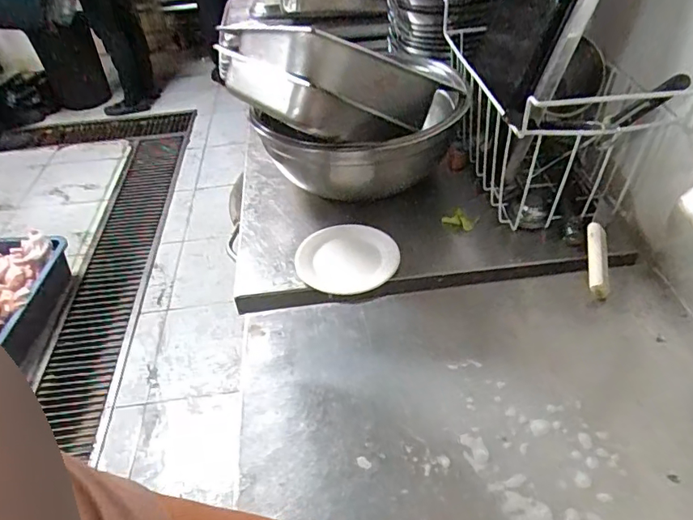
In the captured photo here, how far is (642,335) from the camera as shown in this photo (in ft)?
2.084

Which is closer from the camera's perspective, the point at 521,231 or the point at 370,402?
the point at 370,402

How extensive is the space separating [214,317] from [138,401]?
1.211 feet

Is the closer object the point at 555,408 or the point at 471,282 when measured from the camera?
the point at 555,408

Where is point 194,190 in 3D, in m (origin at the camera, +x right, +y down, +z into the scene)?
(-0.750, -0.342, 2.550)

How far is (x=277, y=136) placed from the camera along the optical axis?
30.40 inches

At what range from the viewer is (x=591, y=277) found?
679 millimetres

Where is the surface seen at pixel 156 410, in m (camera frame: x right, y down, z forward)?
(-0.597, 0.472, 1.622)

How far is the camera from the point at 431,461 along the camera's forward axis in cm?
53.0

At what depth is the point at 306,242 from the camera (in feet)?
2.595

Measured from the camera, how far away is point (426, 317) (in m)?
0.679

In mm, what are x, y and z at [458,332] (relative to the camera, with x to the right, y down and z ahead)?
(143, 93, 660)

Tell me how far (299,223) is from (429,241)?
0.215m

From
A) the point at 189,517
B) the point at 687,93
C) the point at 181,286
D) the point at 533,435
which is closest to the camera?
the point at 189,517

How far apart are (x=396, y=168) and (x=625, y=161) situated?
368mm

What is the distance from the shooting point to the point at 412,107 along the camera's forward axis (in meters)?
0.851

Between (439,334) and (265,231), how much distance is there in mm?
346

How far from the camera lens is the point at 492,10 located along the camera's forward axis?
1.033m

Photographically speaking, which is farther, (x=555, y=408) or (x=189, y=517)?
(x=555, y=408)

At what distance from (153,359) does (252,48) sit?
1.350 meters

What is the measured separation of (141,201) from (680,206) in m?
2.544

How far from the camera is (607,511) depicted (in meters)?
0.488

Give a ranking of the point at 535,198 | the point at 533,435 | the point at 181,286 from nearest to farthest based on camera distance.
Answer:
1. the point at 533,435
2. the point at 535,198
3. the point at 181,286
